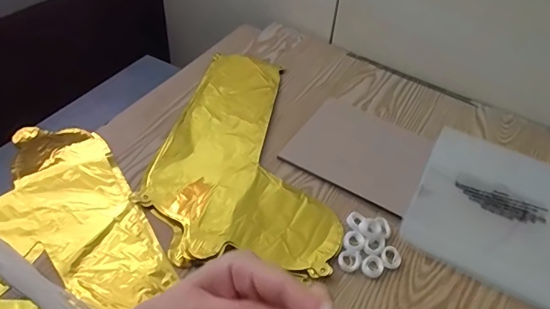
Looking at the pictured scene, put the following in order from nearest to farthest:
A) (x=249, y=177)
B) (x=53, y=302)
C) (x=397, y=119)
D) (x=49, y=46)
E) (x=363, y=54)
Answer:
(x=53, y=302), (x=249, y=177), (x=397, y=119), (x=363, y=54), (x=49, y=46)

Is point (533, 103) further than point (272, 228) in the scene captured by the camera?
Yes

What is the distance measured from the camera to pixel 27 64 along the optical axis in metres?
0.897

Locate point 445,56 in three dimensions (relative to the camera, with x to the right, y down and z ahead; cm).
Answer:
(29.5, -16.9, 74.1)

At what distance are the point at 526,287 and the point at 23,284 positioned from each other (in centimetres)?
54.8

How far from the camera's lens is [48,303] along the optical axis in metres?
0.436

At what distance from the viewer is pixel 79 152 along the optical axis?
580 millimetres

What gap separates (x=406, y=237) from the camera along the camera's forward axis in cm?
52.5

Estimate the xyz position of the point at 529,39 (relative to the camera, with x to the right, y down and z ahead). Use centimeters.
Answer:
(39.1, -17.7, 66.0)

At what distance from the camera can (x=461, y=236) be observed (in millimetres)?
531

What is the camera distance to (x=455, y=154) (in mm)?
614

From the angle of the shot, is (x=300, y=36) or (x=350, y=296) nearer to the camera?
(x=350, y=296)

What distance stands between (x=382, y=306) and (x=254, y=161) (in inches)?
9.79

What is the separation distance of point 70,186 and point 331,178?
0.337 m

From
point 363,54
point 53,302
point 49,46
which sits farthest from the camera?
point 49,46

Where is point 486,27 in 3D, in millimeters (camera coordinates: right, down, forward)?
(336, -202, 684)

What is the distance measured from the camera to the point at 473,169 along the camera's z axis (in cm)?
59.9

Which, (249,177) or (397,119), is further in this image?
(397,119)

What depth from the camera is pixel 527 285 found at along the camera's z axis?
1.594 feet

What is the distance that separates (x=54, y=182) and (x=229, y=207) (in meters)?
0.224

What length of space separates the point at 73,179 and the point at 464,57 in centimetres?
63.3

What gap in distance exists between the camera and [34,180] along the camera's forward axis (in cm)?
54.8

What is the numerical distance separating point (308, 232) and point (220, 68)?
35.4cm
